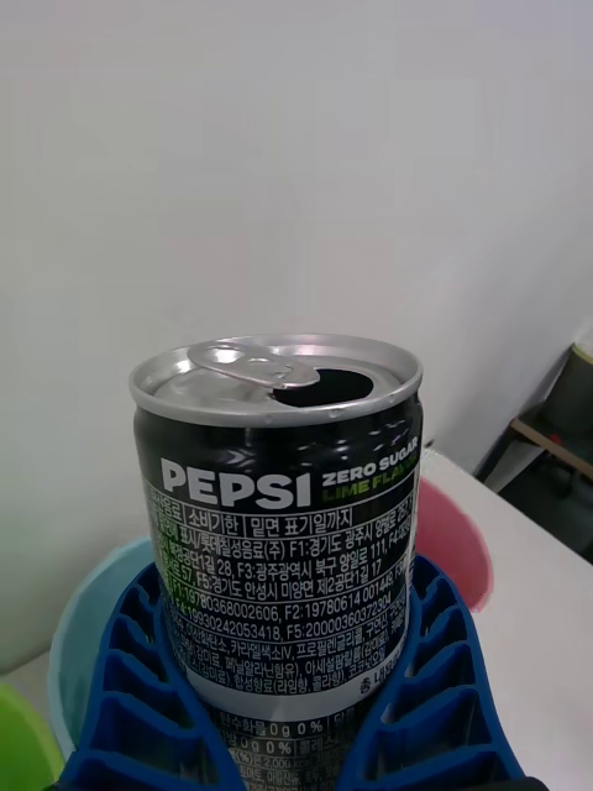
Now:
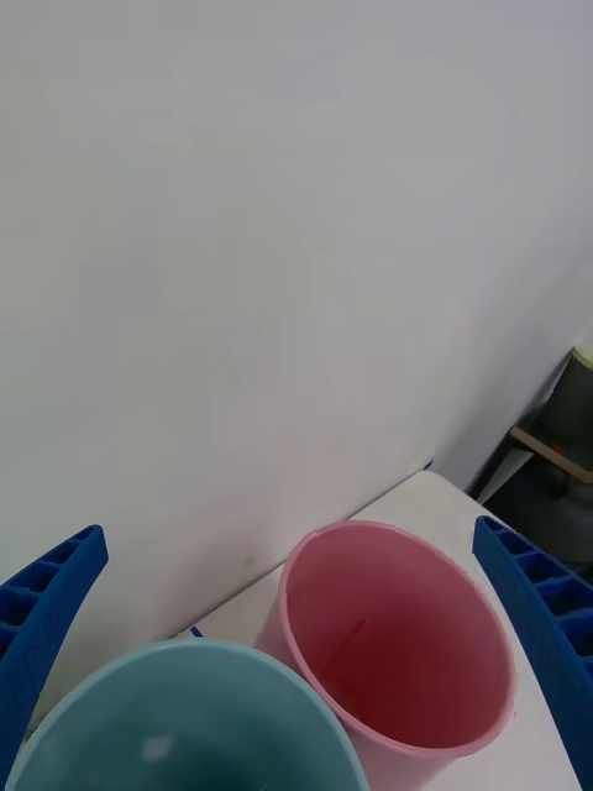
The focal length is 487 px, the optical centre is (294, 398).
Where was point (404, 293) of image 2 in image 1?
[402, 265]
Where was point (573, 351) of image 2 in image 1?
[573, 347]
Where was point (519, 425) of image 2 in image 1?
[520, 418]
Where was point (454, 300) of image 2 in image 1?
[449, 278]
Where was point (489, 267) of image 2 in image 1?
[482, 248]
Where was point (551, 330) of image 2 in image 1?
[548, 320]
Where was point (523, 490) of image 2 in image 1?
[528, 490]
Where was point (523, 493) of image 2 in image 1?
[528, 494]
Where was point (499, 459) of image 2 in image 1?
[501, 451]
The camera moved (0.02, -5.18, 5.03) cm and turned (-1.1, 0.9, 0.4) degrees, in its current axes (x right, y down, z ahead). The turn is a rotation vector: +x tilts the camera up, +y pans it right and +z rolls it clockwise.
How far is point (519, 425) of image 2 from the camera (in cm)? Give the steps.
Same point in image 1: (520, 418)
Lens distortion: small
With the camera's turn undone = (520, 418) rotated by (1.1, -0.9, -0.4) degrees = (511, 407)
Parallax in y = 407 - 425 = -18 px
Pixels from centre = 407 - 398 = 9 px
Depth = (focal length · move down - pixels from centre · move ahead) / parallax = (487 · (-5.18) - 9 · 5.03) / (-18) = (-2522.66 - 45.27) / (-18) = -2567.93 / (-18) = 142.7 cm
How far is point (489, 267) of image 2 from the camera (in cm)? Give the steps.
Same point in image 1: (482, 248)
Lens distortion: small
With the camera's turn undone = (482, 248) rotated by (1.1, -0.9, -0.4) degrees = (473, 237)
Parallax in y = 237 - 267 = -30 px
Pixels from centre = 237 - 398 = -161 px
Depth = (focal length · move down - pixels from centre · move ahead) / parallax = (487 · (-5.18) - (-161) · 5.03) / (-30) = (-2522.66 - (-809.83)) / (-30) = -1712.83 / (-30) = 57.1 cm
